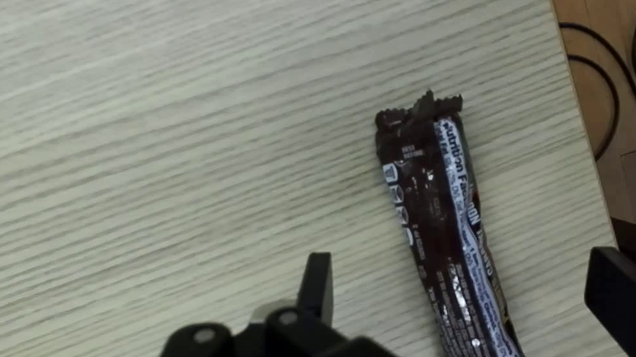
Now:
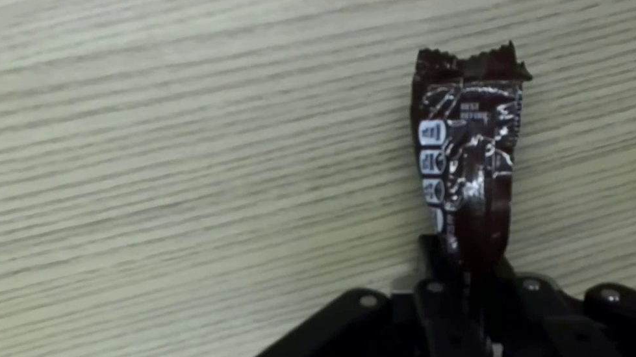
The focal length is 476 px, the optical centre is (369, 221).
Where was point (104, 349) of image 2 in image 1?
out of view
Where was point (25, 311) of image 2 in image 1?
[53, 353]
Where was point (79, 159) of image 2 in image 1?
[85, 218]
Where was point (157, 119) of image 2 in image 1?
[148, 177]
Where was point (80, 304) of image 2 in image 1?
[100, 341]
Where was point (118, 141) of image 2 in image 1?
[117, 199]
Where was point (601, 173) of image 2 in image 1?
[532, 175]
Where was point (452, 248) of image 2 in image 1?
moved
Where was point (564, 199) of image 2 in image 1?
[504, 201]
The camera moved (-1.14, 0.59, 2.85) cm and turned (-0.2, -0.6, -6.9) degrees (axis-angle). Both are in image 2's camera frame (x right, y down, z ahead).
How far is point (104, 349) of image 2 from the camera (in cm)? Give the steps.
Match in image 1: out of view, so can't triangulate
Depth by eye ≈ 17.4 cm
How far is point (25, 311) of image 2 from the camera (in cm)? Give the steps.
Match in image 1: (53, 353)
Lens distortion: small
Without the rotation = (53, 353) rotated by (0.2, 0.6, 6.9) degrees = (47, 312)
Parallax in x = 47 − 25 = 22 px
Pixels from centre = 47 − 369 = -322 px
Depth = (focal length × move right − pixels from centre × move ahead) / parallax = (476 × (-1.14) − (-322) × 2.85) / 22 = (-542.64 − (-917.7)) / 22 = 375.06 / 22 = 17.0 cm
